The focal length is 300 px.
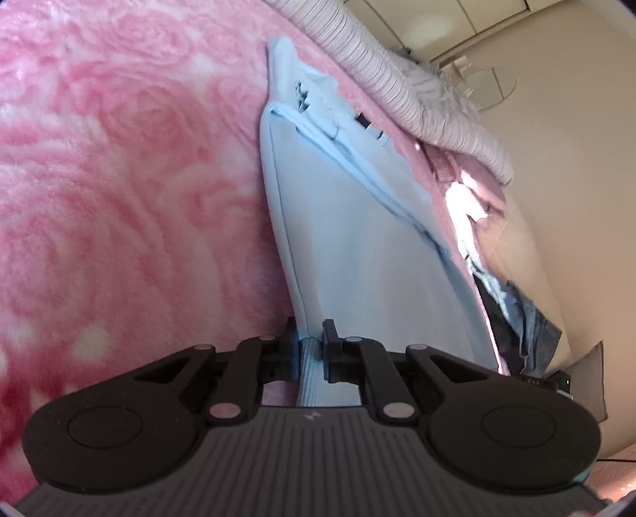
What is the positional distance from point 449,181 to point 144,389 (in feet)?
3.387

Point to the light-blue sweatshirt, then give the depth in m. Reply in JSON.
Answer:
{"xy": [358, 239], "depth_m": 0.272}

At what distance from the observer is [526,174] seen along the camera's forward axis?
128.3 cm

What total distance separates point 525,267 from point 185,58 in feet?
4.440

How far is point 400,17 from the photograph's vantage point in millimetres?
1488

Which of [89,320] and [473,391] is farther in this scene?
[89,320]

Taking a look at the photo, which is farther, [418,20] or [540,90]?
[418,20]

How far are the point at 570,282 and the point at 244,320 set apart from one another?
150.1cm

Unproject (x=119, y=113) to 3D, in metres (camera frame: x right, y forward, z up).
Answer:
(-0.110, 0.128, 0.083)

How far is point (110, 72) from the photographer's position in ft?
0.425

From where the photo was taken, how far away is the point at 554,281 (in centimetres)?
106.7

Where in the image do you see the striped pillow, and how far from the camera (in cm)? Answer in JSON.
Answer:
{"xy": [398, 80], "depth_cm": 68.6}

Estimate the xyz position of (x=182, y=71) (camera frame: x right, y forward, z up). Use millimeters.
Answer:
(-106, 190, 153)

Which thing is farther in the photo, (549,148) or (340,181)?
(549,148)

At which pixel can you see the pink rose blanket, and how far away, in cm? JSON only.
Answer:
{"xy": [119, 179], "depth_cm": 11.8}

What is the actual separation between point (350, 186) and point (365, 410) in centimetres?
28.0

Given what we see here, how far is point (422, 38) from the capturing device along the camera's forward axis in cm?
163.4

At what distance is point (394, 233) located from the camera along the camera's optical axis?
1.136 ft

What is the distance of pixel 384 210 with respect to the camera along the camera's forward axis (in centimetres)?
35.8

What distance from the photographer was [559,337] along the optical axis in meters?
0.874
